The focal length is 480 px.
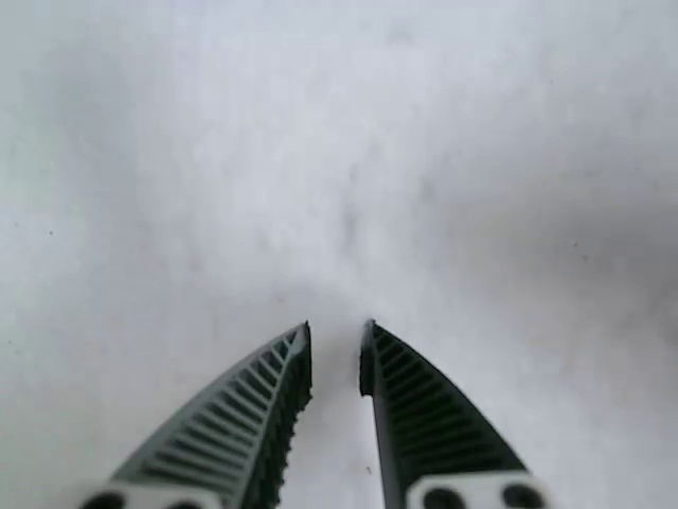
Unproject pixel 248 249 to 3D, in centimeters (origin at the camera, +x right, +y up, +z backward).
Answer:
(-3.1, 0.2, -16.4)

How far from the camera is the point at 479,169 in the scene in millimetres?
154

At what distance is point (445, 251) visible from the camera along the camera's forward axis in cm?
15.3

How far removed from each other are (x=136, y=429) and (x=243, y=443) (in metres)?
0.096

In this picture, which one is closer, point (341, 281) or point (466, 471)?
point (466, 471)

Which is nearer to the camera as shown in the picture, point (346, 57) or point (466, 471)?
point (466, 471)

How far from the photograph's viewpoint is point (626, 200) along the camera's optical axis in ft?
0.480

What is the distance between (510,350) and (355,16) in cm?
12.1

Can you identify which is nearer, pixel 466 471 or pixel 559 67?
pixel 466 471

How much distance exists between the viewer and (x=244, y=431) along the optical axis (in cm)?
9.1

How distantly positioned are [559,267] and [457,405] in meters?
0.070

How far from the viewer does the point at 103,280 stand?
0.173m

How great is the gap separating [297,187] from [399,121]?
41mm

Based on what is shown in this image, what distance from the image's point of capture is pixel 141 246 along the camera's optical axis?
0.561 ft

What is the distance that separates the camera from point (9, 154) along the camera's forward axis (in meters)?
0.181

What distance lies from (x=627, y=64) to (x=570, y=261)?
65 millimetres

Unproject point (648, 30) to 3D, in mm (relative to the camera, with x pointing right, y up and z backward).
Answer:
(98, 71, -150)

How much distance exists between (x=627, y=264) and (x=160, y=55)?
0.171m

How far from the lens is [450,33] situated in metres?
0.159

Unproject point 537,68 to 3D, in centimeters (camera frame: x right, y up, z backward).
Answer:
(6.4, 6.0, -15.4)

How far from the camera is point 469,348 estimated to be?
14.9 cm
